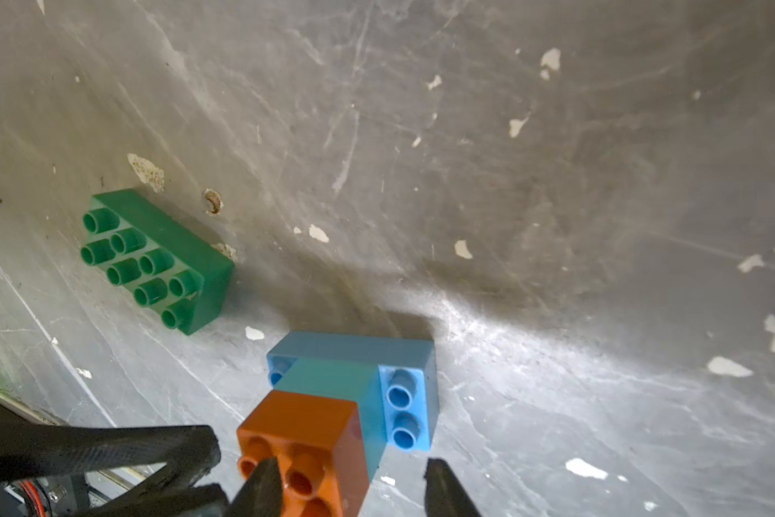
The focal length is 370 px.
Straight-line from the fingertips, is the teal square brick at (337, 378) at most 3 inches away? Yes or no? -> Yes
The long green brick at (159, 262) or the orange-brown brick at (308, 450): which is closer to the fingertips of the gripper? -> The orange-brown brick
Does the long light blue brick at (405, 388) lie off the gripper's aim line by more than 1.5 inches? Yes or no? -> No
